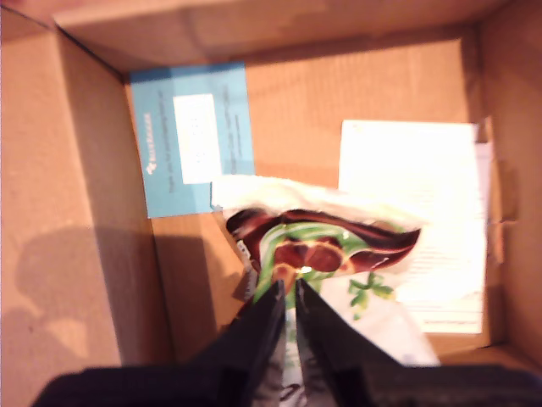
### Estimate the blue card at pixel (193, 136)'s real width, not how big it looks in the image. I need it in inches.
Maybe 2.5 in.

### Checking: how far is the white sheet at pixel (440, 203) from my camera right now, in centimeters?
About 22.6 cm from the camera.

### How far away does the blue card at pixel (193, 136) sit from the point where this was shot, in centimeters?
Approximately 21.7 cm.

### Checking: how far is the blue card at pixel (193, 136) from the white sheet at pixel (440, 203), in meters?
My estimate is 0.149 m.

